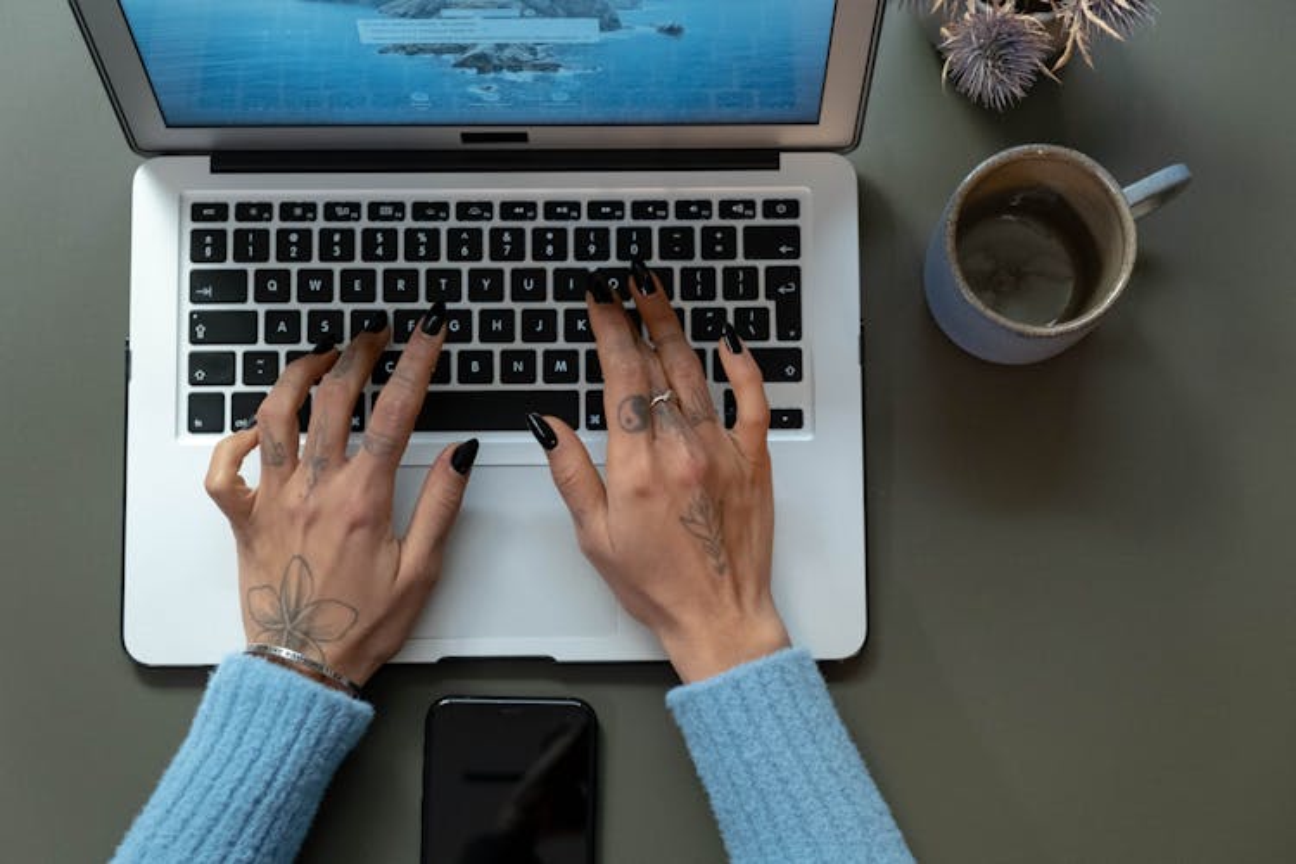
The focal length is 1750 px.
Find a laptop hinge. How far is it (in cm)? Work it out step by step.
Pixel: (486, 161)
Edge pixels: (211, 161), (776, 156)
Size in the image = sqrt((776 - 211)^2 + (161 - 156)^2) = 565 px
Real size ≈ 25.2 cm
Distance = focal length * real size / size in the image = 1750 * 25.2 / 565 = 78.1 cm
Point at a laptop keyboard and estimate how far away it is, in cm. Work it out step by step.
Pixel: (486, 294)
Edge pixels: (185, 304), (797, 289)
Size in the image = sqrt((797 - 185)^2 + (304 - 289)^2) = 612 px
Real size ≈ 27.0 cm
Distance = focal length * real size / size in the image = 1750 * 27.0 / 612 = 77.2 cm
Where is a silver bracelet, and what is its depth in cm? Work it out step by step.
Pixel: (304, 664)
Edge pixels: (253, 643), (358, 686)
Size in the image = sqrt((358 - 253)^2 + (686 - 643)^2) = 113 px
Real size ≈ 4.8 cm
Distance = focal length * real size / size in the image = 1750 * 4.8 / 113 = 74.3 cm
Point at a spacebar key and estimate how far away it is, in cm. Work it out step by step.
Pixel: (493, 410)
Edge pixels: (419, 413), (579, 405)
Size in the image = sqrt((579 - 419)^2 + (413 - 405)^2) = 160 px
Real size ≈ 7.0 cm
Distance = focal length * real size / size in the image = 1750 * 7.0 / 160 = 76.6 cm
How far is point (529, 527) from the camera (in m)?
0.764
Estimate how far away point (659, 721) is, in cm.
76.7
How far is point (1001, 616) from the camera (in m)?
0.775
